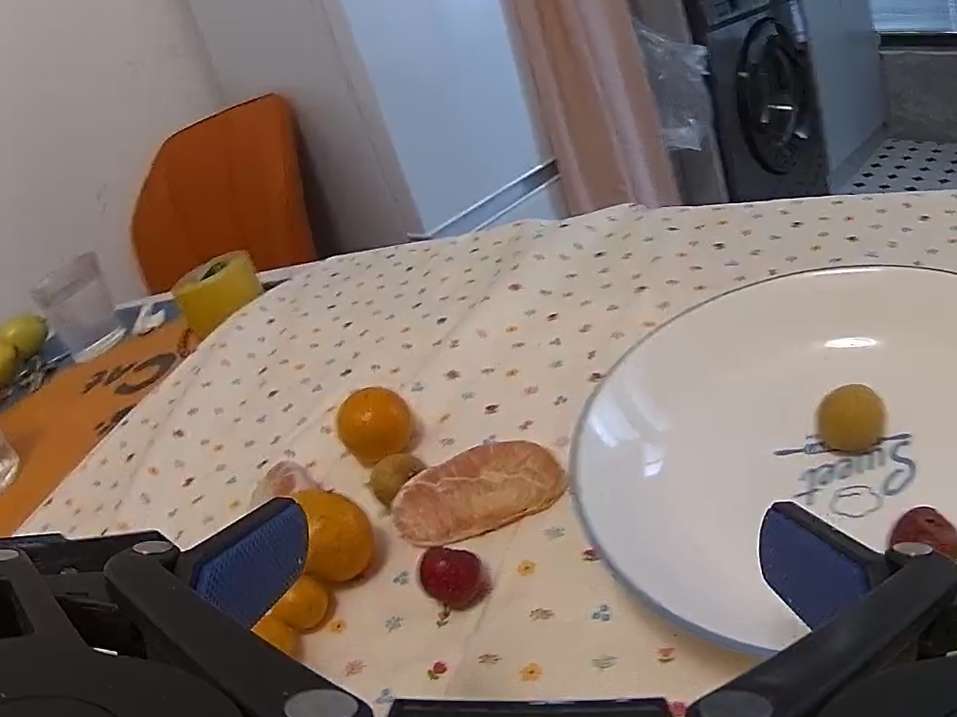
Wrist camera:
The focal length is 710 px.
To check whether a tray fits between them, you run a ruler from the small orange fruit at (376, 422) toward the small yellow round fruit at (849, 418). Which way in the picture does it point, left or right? right
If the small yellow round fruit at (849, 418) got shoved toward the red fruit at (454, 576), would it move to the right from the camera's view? no
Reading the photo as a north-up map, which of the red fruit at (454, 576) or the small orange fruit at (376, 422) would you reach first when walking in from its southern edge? the red fruit
